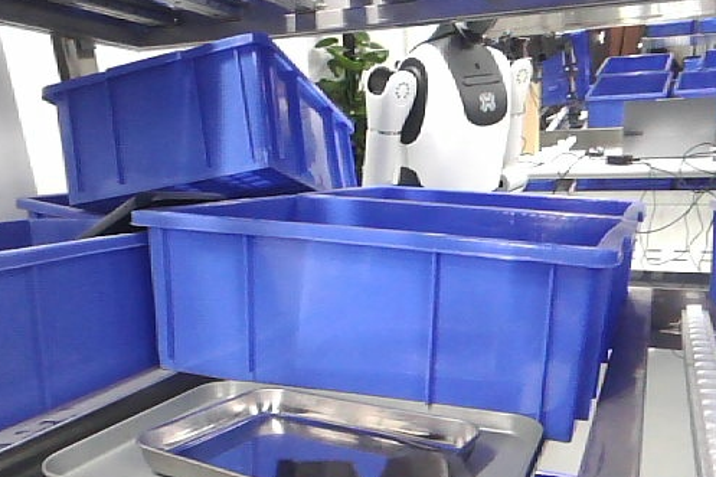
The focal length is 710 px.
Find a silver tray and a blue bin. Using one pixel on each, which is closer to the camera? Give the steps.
Silver tray: pixel (225, 448), depth ~ 61.1 cm
Blue bin: pixel (219, 117), depth ~ 99.6 cm
Comparison: 61.1 < 99.6
Closer to the camera: silver tray
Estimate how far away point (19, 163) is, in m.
1.26
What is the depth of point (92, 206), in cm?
109.1
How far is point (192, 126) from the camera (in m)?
1.01
